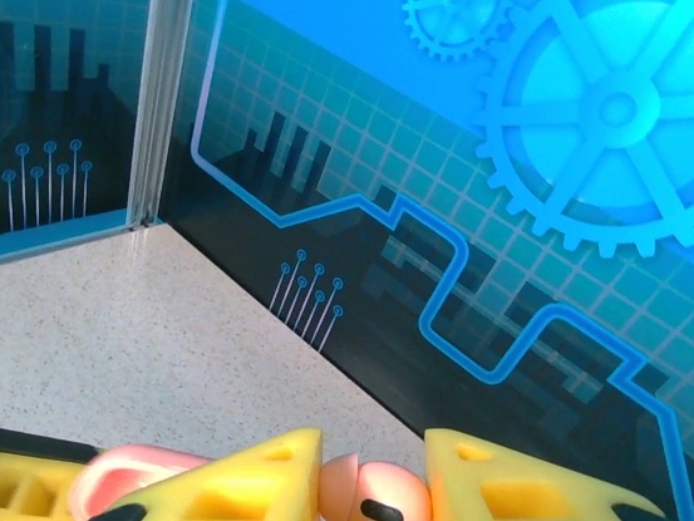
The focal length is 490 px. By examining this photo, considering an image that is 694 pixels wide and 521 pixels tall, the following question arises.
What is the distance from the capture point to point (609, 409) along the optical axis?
0.534 m

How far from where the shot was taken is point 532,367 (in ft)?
1.884

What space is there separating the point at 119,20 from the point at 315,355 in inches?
21.93

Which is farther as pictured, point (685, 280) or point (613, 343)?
point (613, 343)

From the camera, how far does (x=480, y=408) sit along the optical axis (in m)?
0.632

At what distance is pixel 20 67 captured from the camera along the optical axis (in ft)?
2.115

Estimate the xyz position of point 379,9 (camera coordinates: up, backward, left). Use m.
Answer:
(0.290, -0.568, -0.038)

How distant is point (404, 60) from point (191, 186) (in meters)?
0.445

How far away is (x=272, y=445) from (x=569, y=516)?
0.152ft

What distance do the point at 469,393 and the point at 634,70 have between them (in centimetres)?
41.3

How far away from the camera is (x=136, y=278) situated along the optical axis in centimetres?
76.2

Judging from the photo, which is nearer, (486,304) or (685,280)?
(685,280)

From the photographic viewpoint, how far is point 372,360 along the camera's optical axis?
0.717 metres

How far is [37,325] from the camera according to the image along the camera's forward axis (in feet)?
2.080

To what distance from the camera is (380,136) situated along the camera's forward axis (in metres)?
0.612

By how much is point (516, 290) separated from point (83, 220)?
0.705m

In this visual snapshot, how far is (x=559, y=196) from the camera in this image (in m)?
0.508

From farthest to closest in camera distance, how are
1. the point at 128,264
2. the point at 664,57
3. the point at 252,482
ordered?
the point at 128,264 → the point at 664,57 → the point at 252,482

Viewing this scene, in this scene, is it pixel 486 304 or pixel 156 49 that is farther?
pixel 156 49

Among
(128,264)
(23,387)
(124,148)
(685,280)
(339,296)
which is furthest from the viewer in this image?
(124,148)

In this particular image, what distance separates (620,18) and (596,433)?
437 mm

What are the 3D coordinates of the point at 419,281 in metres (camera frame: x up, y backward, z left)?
(-0.028, -0.635, -0.095)

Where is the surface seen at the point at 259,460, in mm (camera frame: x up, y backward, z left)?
(-31, -77, 14)
